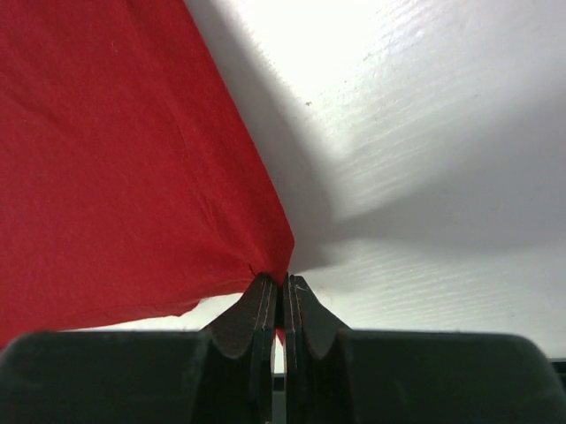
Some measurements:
Camera distance of point (487,25), in mm? Answer in a sentence. Measured from the camera, point (487,25) is 103 mm away.
I want the depth gap: how far behind point (440,224) is point (175,277), in mm? Answer in a sentence. Subtracting the depth of point (440,224) from that of point (175,277) gives 79 mm.
camera to point (471,118) distance pls
Give it in mm. Answer in a sentence. In this image, the depth of point (471,118) is roughly 117 mm.
Is point (110,246) nearer the camera than point (321,298) is? Yes or no? no
Is point (56,208) at less than 200 mm from the camera? Yes or no? no
Using depth, how far is point (175,277) from point (440,224), in mm? Answer in a sentence. The actual distance between point (175,277) and point (440,224) is close to 158 mm.
Distance, point (110,246) to point (471,118), in mm? Answer in a sentence. Going straight from point (110,246) to point (471,118) covers 223 mm.
